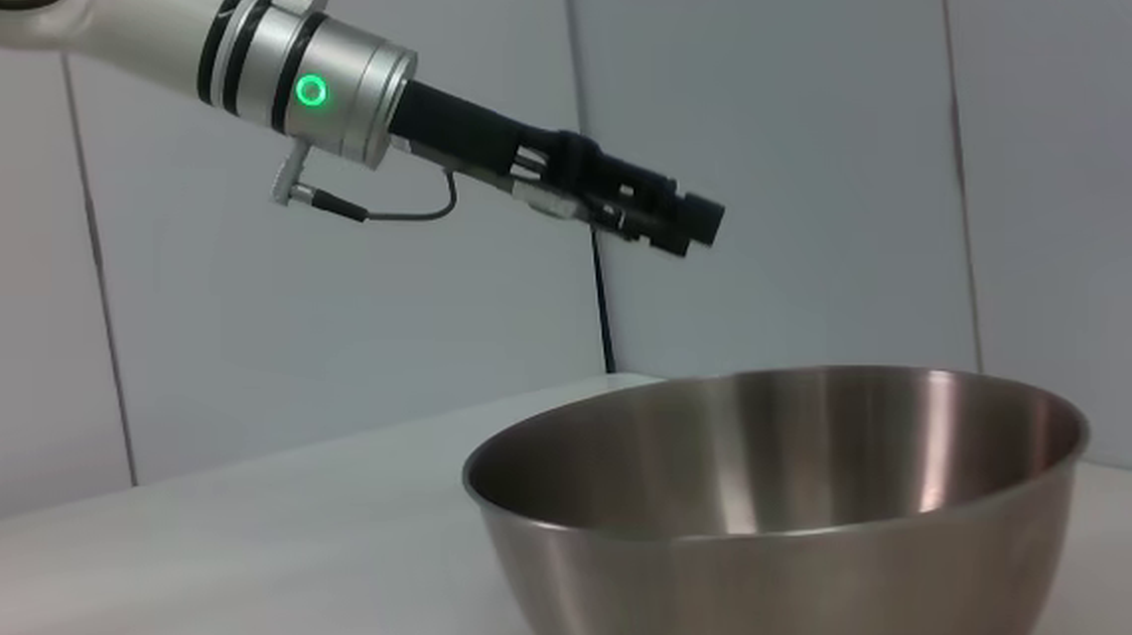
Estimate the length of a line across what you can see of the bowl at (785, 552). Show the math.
True size ≈ 18.0 cm
Opposite edges: (501, 562), (1061, 546)
Apparent size = √((1061 - 501)² + (562 - 546)²) = 560 px
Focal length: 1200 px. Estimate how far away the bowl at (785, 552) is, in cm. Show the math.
Depth = focal length × true size / apparent size = 1200 × 18.0 / 560 = 38.6 cm
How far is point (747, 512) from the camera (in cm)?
51.4
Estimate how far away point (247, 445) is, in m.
0.91
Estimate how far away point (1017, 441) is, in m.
0.44
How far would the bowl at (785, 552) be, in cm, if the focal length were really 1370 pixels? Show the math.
Depth = focal length × true size / apparent size = 1370 × 18.0 / 560 = 44.0 cm
